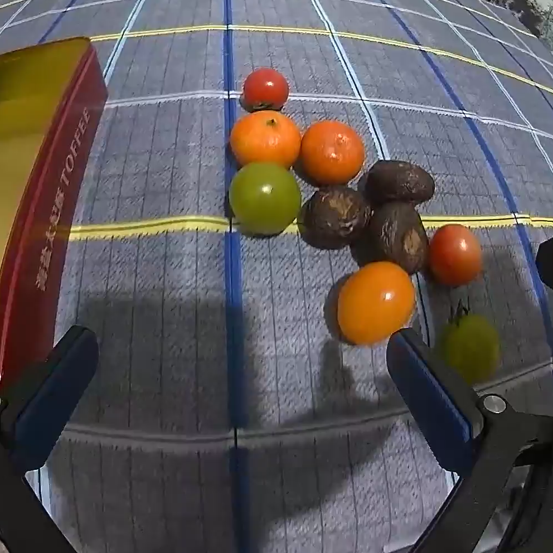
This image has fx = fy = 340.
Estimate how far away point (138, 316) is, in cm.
15.8
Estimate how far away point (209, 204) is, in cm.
19.1
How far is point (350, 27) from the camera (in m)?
0.305
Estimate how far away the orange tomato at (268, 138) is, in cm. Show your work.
True size ≈ 3.9 cm
Edges: (230, 137), (300, 140)
Size in pixels = sqrt((300 - 230)^2 + (140 - 137)^2) = 70 px
Depth = focal length * true size / size in pixels = 340 * 3.9 / 70 = 18.9 cm
